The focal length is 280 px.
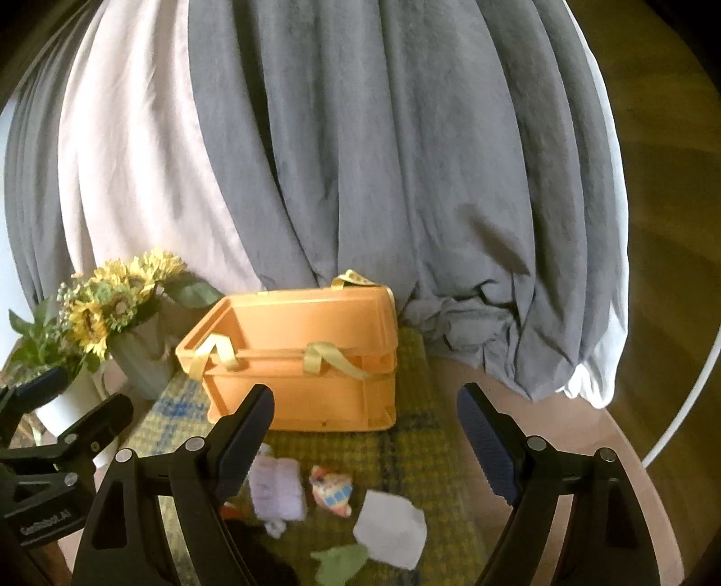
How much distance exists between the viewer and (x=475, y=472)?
11.29 inches

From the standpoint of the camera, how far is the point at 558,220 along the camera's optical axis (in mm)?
278

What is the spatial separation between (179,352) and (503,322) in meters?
0.513

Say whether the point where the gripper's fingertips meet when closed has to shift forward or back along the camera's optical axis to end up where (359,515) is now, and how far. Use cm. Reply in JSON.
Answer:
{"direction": "forward", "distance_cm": 10.8}

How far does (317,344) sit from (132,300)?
292mm

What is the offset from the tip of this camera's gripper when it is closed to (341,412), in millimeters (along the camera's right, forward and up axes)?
(-31, 227, -102)

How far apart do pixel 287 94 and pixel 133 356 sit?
49.0 cm

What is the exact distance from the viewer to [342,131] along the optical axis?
0.343m

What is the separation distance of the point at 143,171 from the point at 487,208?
612 millimetres

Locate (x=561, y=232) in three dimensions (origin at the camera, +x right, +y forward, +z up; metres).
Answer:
(0.253, 0.280, 0.098)

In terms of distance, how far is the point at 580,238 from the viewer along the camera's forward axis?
25.7 centimetres

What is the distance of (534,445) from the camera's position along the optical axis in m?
0.064

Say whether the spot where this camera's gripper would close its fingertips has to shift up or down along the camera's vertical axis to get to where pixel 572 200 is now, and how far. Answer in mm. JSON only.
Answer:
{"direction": "up", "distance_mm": 167}

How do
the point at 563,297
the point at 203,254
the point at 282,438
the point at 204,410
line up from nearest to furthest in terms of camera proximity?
the point at 563,297 → the point at 282,438 → the point at 204,410 → the point at 203,254

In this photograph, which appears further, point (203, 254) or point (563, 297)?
point (203, 254)

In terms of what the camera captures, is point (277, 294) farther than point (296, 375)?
Yes

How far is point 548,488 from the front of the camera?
0.156 feet

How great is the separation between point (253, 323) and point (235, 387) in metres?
0.162

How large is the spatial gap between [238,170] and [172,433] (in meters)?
0.435

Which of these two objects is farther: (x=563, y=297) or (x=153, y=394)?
(x=153, y=394)

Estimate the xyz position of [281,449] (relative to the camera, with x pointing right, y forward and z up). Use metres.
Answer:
(-0.112, 0.332, -0.191)

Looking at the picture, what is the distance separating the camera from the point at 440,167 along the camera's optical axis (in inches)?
14.30

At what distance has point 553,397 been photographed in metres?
0.377

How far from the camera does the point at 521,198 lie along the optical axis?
0.311m

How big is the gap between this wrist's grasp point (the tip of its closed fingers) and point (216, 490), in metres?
0.086

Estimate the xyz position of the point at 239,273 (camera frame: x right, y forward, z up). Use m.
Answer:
(-0.257, 0.527, 0.073)

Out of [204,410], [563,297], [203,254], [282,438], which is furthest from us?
[203,254]
